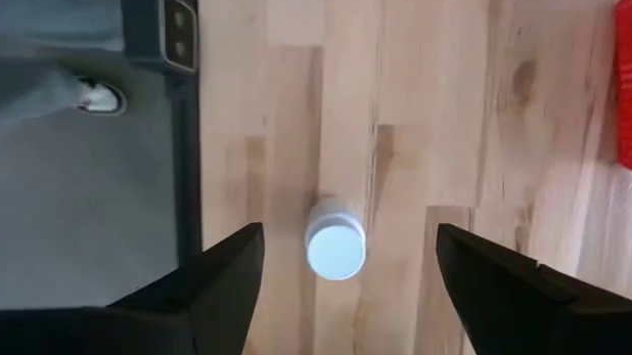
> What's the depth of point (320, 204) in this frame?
Looks like 266 mm.
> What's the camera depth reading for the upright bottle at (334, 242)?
Estimated at 204 mm.
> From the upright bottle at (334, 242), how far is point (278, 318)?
Approximately 125 mm.
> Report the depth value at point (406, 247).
I'd say 274 mm.
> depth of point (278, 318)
287 mm.
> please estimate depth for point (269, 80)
About 255 mm.
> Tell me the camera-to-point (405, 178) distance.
Roughly 265 mm.
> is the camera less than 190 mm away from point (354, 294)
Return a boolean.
false
